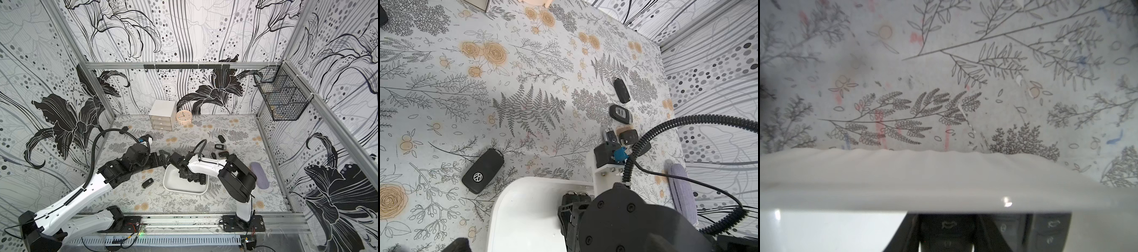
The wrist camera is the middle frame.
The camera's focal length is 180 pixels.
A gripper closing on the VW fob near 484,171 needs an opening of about 1.3 inches.
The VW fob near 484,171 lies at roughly 10.5 inches from the camera.
